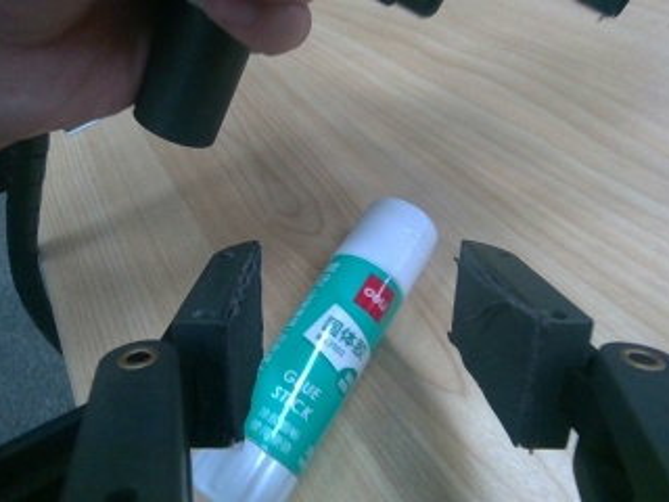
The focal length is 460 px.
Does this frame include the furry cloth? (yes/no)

No.

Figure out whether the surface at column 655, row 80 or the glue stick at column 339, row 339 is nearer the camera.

The glue stick at column 339, row 339.

